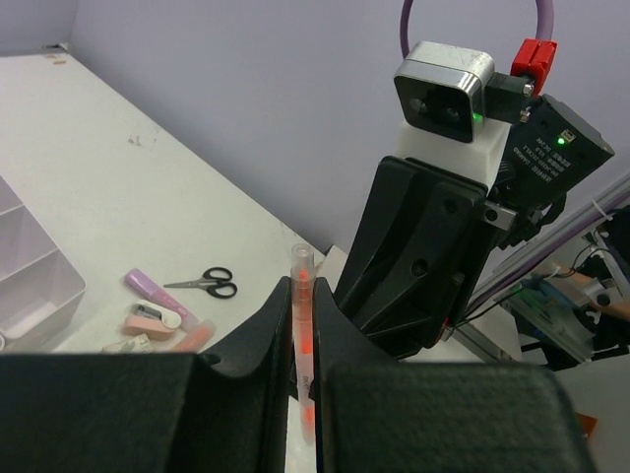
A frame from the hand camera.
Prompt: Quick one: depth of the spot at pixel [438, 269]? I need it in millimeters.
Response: 204 mm

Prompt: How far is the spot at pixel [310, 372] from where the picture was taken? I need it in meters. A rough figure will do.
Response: 0.18 m

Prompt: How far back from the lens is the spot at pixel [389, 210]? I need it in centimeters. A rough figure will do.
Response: 20 cm

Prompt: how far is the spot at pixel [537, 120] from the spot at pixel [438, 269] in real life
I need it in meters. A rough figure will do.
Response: 0.11 m

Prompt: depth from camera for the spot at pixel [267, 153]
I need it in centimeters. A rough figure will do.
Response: 81 cm

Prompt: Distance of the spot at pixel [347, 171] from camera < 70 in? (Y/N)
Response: Y

